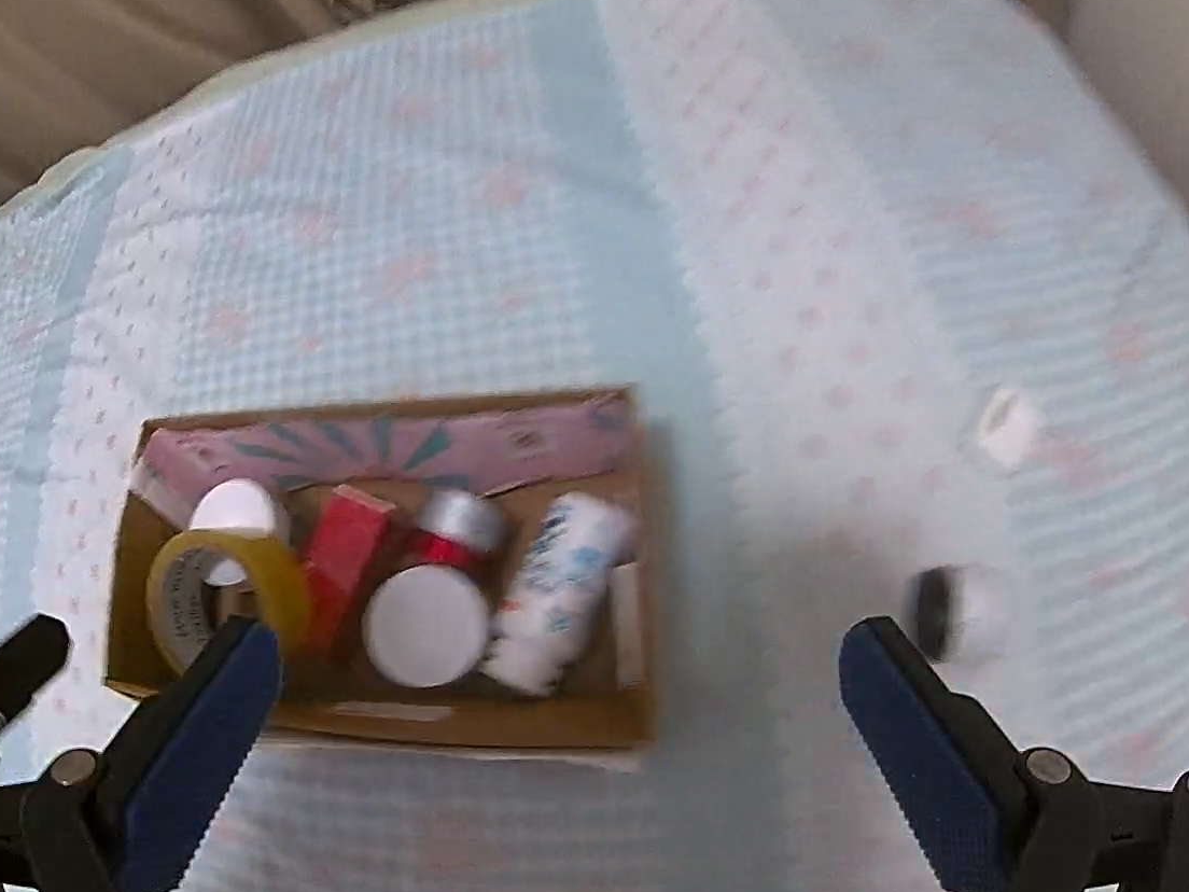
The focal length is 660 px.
At a 7 cm opening, is the white bottle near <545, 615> narrow enough for the gripper fingers?
yes
The spot occupied by the white bottle near <545, 615> is where the cardboard box near <605, 704> needs to end up; what move in the camera's left/right, up/down and forward/back directions gets it there?
left: 3.0 cm / up: 4.3 cm / forward: 1.3 cm
